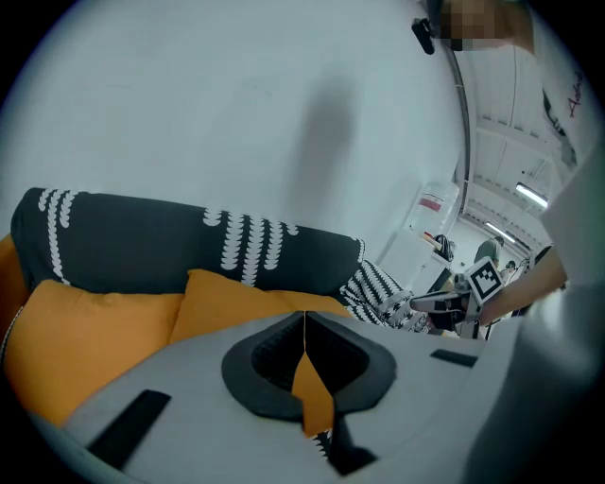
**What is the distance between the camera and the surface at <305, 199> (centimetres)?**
Roughly 52.9 centimetres.

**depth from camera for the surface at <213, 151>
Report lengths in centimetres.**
It's roughly 31.1 centimetres from the lens.

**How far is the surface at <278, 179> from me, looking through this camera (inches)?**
It's roughly 17.3 inches from the lens.

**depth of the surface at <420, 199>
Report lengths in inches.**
About 36.3 inches from the camera.

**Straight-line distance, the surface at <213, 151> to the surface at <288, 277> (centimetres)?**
approx 47.7 centimetres

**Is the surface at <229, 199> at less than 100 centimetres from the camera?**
Yep

